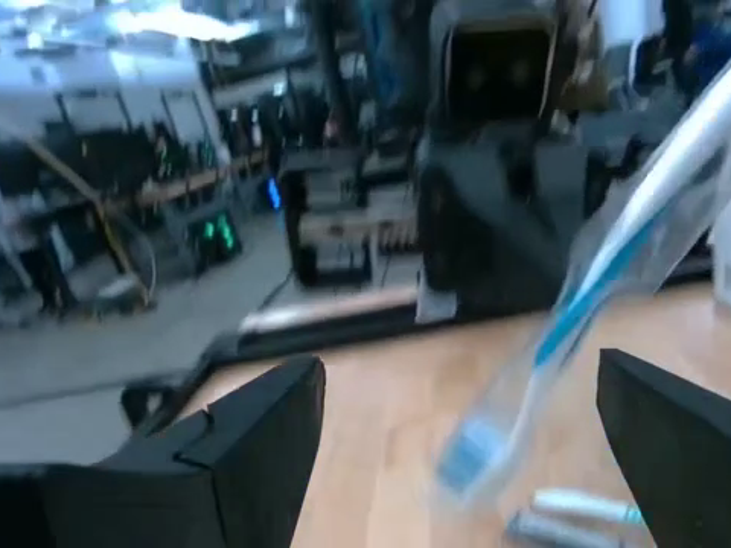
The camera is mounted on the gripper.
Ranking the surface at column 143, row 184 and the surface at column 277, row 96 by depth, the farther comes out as the surface at column 277, row 96.
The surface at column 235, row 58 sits 515 cm from the camera.
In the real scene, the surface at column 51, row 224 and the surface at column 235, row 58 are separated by 235 cm, point to point.
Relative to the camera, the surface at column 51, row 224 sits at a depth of 423 cm.
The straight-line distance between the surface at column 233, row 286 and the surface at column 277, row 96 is 232 cm.
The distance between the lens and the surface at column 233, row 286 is 408 cm.
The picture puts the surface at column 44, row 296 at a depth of 433 cm.
